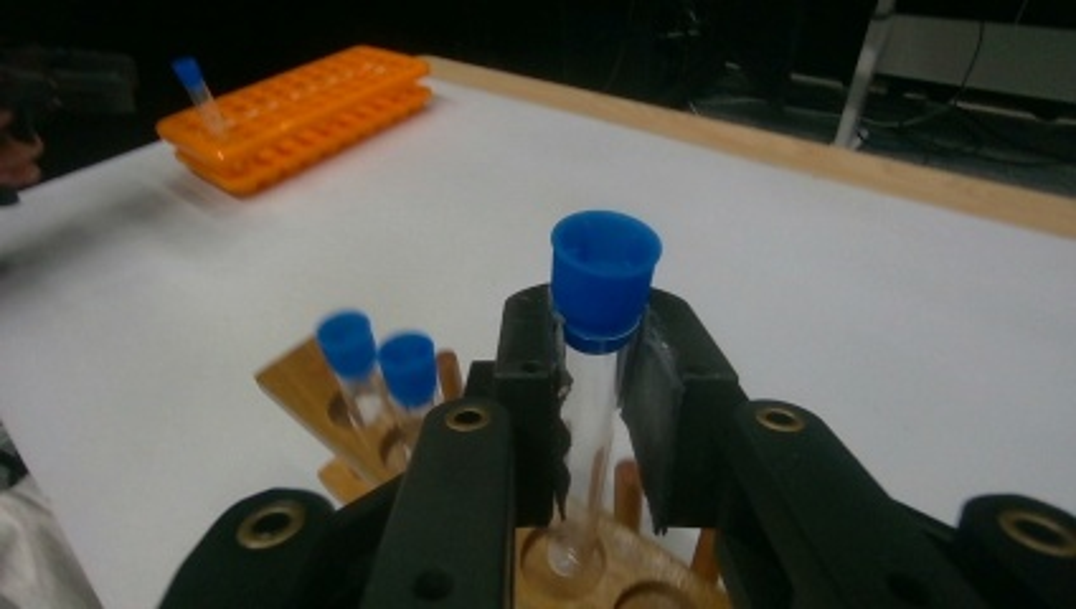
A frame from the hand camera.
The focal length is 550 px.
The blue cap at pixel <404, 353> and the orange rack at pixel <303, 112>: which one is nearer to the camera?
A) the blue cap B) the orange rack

A

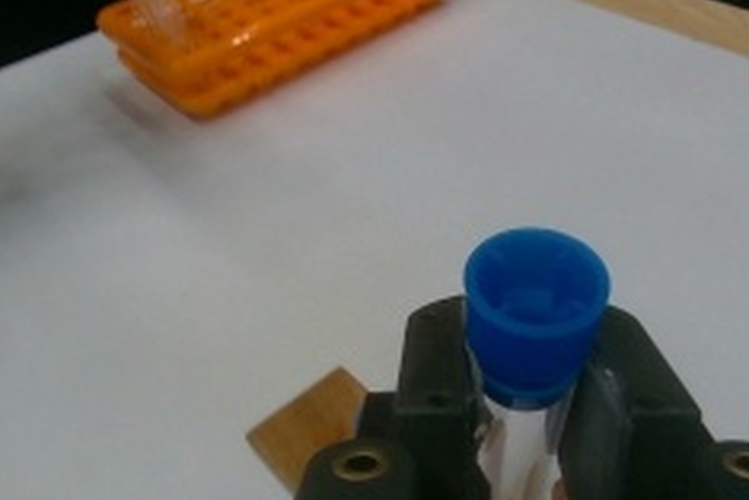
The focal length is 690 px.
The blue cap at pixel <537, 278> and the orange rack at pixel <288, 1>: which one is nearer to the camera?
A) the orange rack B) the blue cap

B

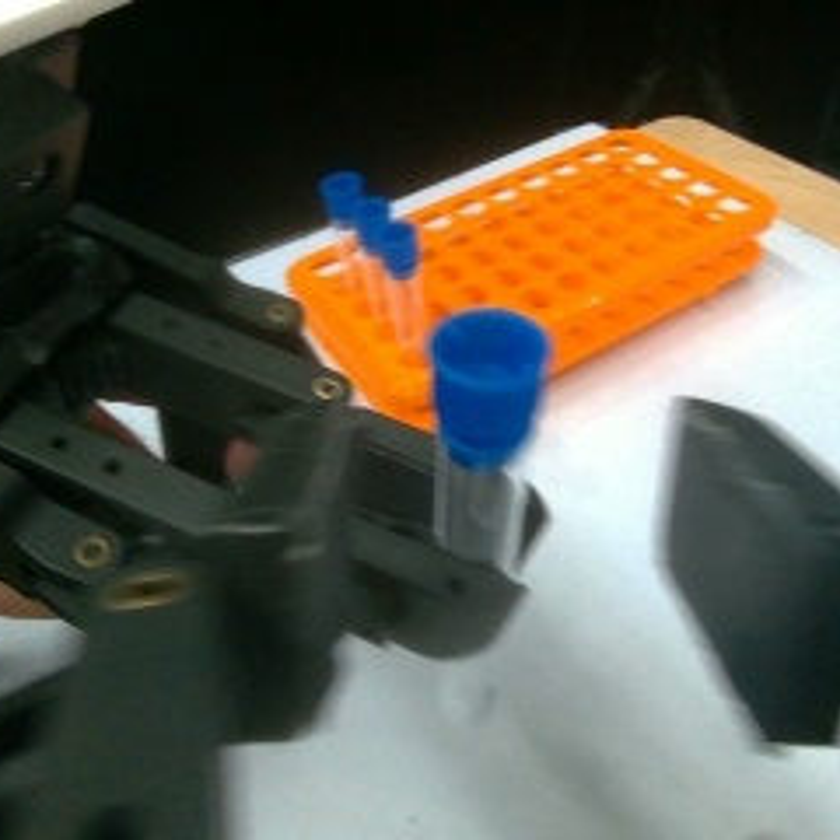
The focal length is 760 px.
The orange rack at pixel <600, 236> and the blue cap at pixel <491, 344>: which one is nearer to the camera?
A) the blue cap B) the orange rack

A

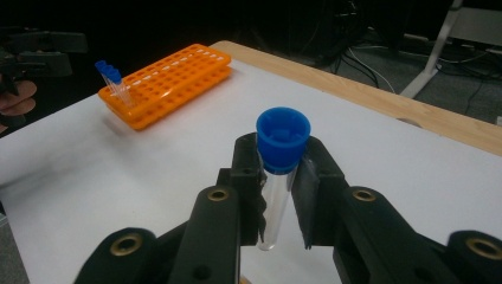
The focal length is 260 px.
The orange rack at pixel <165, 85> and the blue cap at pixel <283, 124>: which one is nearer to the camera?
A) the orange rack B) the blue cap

B

